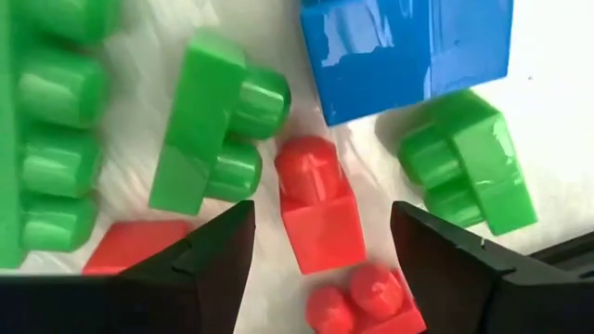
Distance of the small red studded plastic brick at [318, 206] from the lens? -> 128 millimetres
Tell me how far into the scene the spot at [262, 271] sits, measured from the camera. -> 184 millimetres
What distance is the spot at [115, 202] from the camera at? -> 152 millimetres
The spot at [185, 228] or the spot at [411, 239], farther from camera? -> The spot at [185, 228]
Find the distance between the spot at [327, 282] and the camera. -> 192 millimetres
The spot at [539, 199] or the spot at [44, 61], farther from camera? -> The spot at [539, 199]
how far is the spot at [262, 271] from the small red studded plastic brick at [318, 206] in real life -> 79 millimetres
